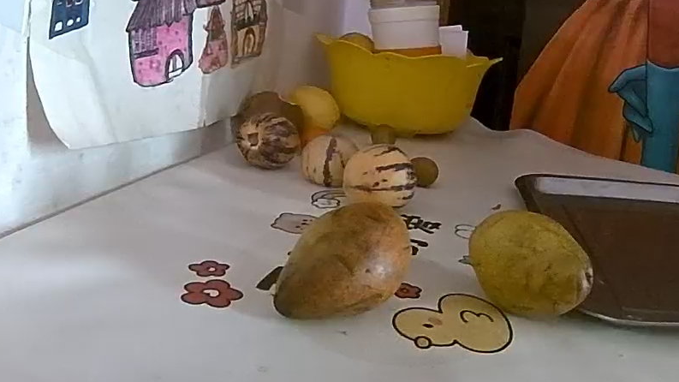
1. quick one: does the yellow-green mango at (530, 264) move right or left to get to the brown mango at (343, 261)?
Left.
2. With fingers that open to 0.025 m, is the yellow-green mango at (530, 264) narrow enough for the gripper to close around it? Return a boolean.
False
